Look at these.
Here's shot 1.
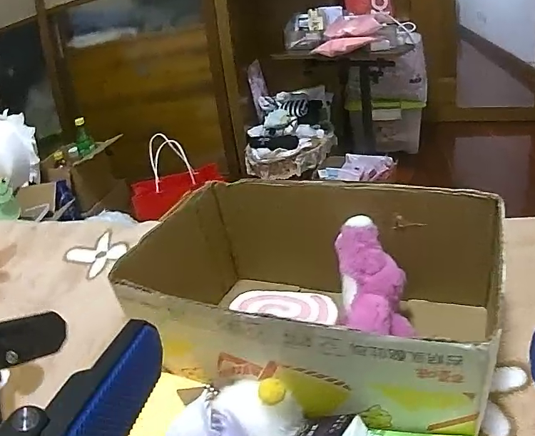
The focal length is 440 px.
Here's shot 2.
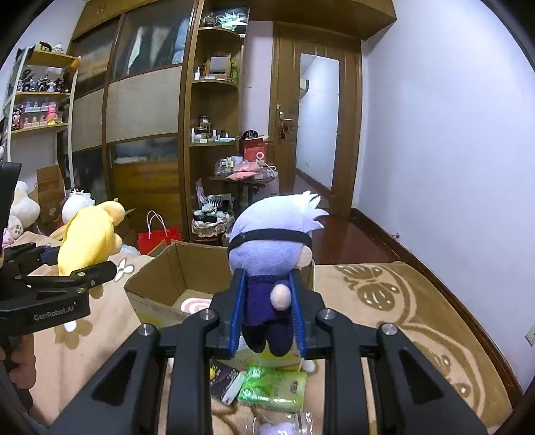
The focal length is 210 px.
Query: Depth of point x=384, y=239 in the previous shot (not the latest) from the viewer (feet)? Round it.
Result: 1
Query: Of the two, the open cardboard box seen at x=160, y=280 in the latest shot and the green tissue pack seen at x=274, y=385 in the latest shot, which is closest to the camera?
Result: green tissue pack
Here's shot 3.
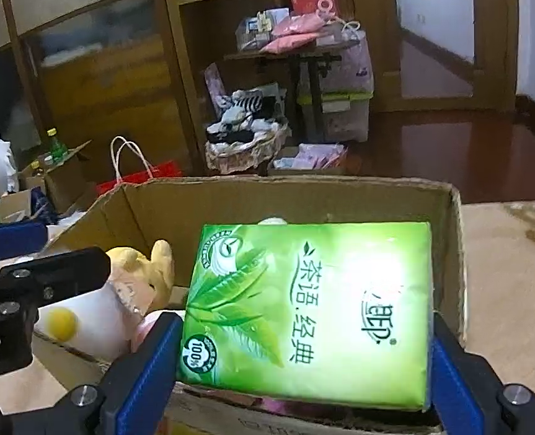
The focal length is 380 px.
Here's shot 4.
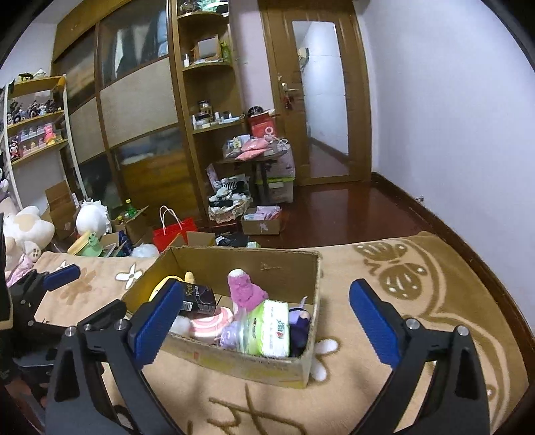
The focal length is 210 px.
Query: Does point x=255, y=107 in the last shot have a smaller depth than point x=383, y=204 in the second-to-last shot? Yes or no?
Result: No
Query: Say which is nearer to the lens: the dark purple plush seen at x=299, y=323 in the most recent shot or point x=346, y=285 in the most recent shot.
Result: dark purple plush seen at x=299, y=323 in the most recent shot
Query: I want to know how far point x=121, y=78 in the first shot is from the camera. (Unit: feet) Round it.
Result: 5
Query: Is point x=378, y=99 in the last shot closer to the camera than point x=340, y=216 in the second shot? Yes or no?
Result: Yes
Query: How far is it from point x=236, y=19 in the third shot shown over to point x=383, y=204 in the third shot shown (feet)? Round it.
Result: 4
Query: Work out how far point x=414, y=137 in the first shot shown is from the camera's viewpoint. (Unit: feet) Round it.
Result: 5
